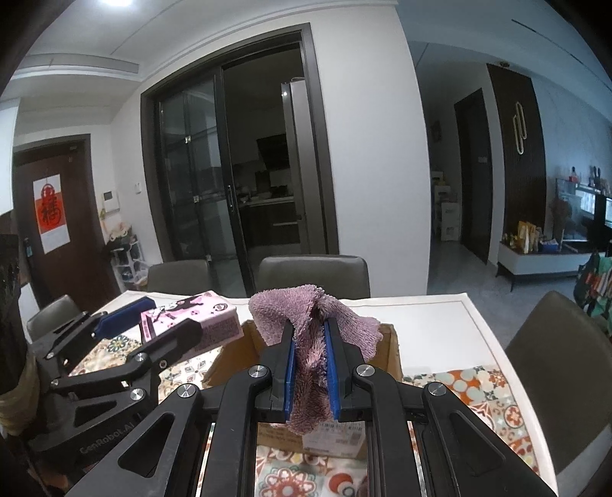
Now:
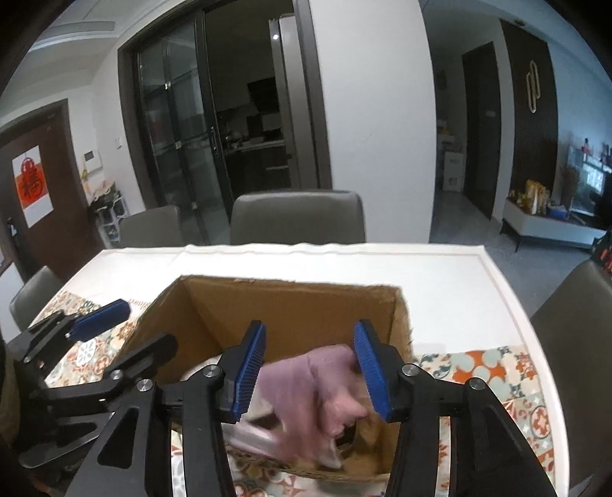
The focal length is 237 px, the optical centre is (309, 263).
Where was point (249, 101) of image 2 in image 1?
[258, 157]
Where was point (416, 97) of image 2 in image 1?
[412, 159]
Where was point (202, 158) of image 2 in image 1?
[216, 211]
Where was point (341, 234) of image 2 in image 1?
[350, 291]
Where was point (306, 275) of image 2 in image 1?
hidden
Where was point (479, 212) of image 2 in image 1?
[476, 258]
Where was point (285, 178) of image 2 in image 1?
[290, 233]
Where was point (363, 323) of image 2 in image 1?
moved
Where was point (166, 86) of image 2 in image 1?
[187, 140]
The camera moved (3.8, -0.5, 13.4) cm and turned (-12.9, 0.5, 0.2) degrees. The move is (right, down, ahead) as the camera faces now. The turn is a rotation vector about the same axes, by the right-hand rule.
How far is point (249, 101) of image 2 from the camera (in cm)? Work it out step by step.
Same point in image 1: (258, 157)
Lens distortion: too large to triangulate
Estimated depth ≈ 276.1 cm
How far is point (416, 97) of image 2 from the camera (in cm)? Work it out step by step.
Same point in image 1: (412, 159)
Lens distortion: too large to triangulate
Estimated depth ≈ 87.7 cm
